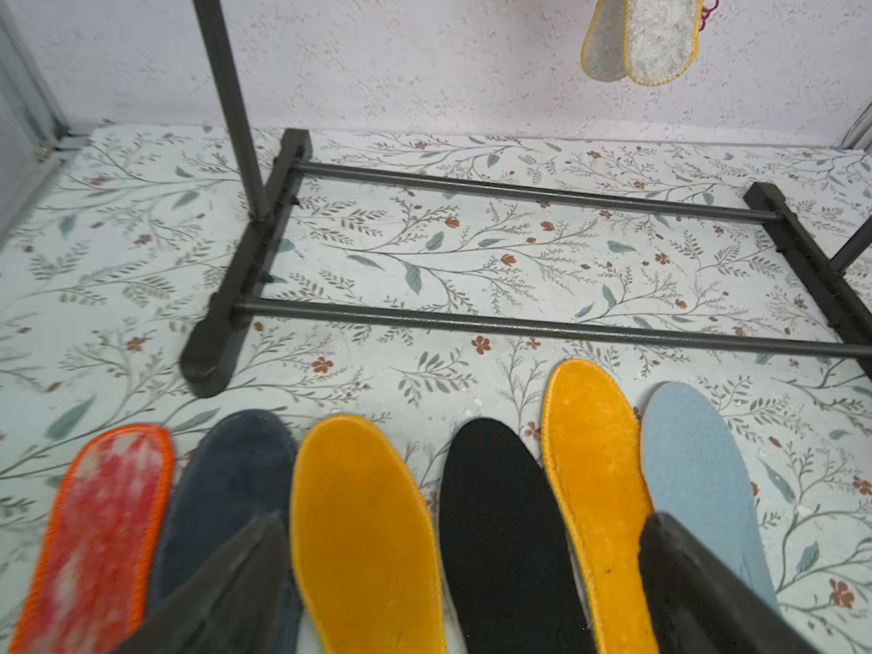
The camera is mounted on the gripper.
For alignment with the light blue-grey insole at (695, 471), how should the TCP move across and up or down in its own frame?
155 millimetres to the right, 149 millimetres down.

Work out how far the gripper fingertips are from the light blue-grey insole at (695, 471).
262 millimetres.

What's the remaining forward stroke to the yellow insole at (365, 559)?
88 millimetres.

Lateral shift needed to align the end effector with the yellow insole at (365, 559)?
61 millimetres to the left.

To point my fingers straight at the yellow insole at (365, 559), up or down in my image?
Down.

